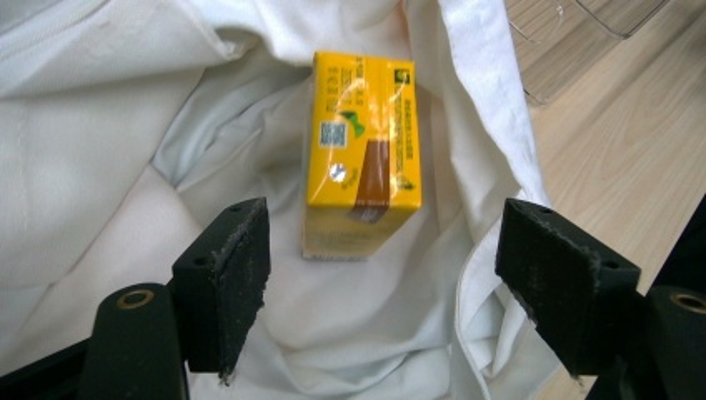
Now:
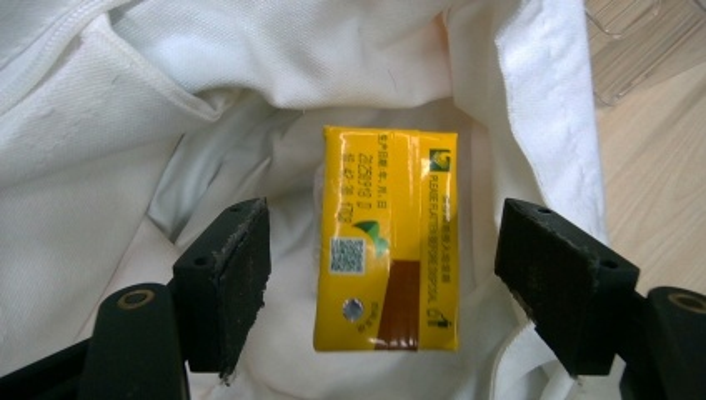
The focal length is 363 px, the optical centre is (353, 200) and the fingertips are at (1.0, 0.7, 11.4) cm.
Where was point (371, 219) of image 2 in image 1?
[351, 110]
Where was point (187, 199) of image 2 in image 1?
[186, 159]
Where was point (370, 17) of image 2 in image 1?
[348, 1]
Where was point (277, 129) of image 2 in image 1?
[268, 109]
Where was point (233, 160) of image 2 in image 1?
[228, 133]
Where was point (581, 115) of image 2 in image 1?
[508, 70]
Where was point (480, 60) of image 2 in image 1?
[432, 35]
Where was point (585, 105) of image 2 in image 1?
[510, 64]
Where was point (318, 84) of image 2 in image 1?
[308, 43]
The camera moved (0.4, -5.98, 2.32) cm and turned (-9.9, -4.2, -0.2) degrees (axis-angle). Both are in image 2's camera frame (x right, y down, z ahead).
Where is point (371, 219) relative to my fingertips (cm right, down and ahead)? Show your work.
In image 1: (351, 110)
Lens distortion: small
Corrected for the turn = (351, 110) rotated by (9.9, 4.2, 0.2) degrees = (379, 39)
Disparity in y = 39 - 219 = -180 px
Pixels from centre = 39 - 200 = -161 px
Depth = (focal length · move down - pixels from centre · move ahead) / disparity = (363 · (-5.98) - (-161) · 2.32) / (-180) = (-2170.74 - (-373.52)) / (-180) = -1797.22 / (-180) = 10.0 cm
Right of the camera = (x - centre x) · depth / focal length = (371 - 353) · 10.0 / 363 = 0.5 cm
Down from the camera = (y - centre y) · depth / focal length = (219 - 200) · 10.0 / 363 = 0.5 cm
From the fingertips = (right, down, depth) - fingertips = (0.5, 0.5, 10.0) - (1.0, 0.7, 11.4) = (-0.5, -0.2, -1.4) cm
Between the fingers? yes
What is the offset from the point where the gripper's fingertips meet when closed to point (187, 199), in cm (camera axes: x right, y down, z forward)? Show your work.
In image 1: (186, 159)
Lens distortion: small
Corrected for the turn = (186, 159) rotated by (9.9, 4.2, 0.2) degrees = (212, 95)
Disparity in y = 95 - 199 = -104 px
Pixels from centre = 95 - 200 = -105 px
Depth = (focal length · move down - pixels from centre · move ahead) / disparity = (363 · (-5.98) - (-105) · 2.32) / (-104) = (-2170.74 - (-243.6)) / (-104) = -1927.14 / (-104) = 18.5 cm
Right of the camera = (x - centre x) · depth / focal length = (187 - 353) · 18.5 / 363 = -8.5 cm
Down from the camera = (y - centre y) · depth / focal length = (199 - 200) · 18.5 / 363 = -0.1 cm
From the fingertips = (right, down, depth) - fingertips = (-8.5, -0.1, 18.5) - (1.0, 0.7, 11.4) = (-9.5, -0.8, 7.1) cm
Between the fingers? no
